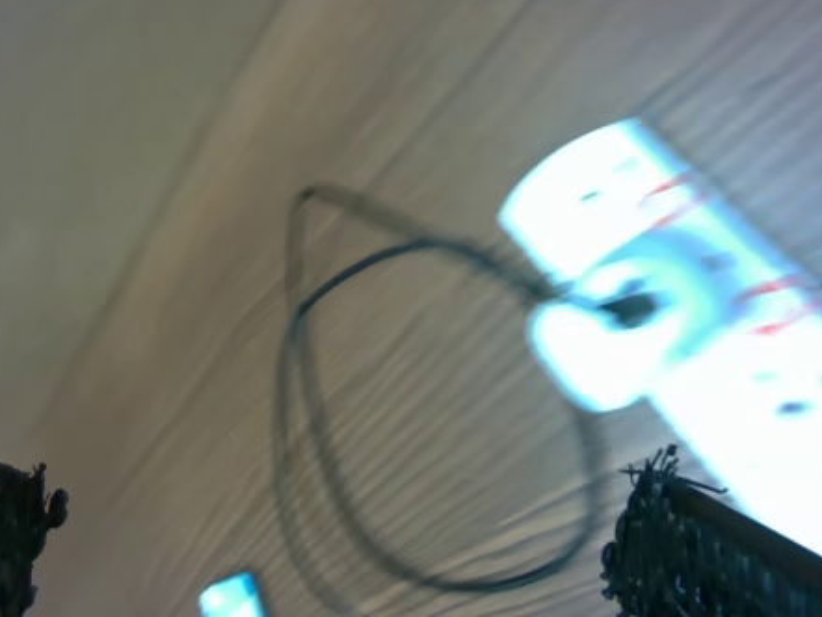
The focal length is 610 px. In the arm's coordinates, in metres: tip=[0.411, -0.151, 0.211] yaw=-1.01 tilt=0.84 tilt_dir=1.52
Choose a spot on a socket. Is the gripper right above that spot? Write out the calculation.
Socket: pixel (754, 357)
Where the gripper would land: (652, 381)
Offset right in the image ≈ 0.027 m
Offset up in the image ≈ 0.009 m
Image right, in the arm's axes = (cos(yaw), sin(yaw)) = (cos(-1.01), sin(-1.01)) = (0.532, -0.847)
Image up, in the arm's axes = (-sin(yaw), cos(yaw)) = (0.847, 0.532)
Move = offset right × image right + offset up × image up = 0.027 × (0.532, -0.847) + 0.009 × (0.847, 0.532) = (0.022, -0.018) m
Target = tip + move = (0.411, -0.151) + (0.022, -0.018) = (0.433, -0.169) m
Length of the move = √(0.022² + (-0.018)²) = 0.028 m
Lined up (within 0.02 m)? 0.028 ≥ 0.02, so no
